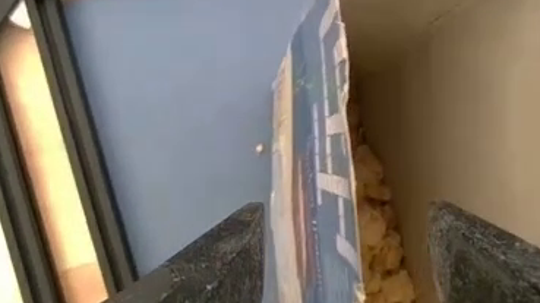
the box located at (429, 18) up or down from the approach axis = up
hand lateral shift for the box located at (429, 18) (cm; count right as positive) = 4
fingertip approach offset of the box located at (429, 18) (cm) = 12
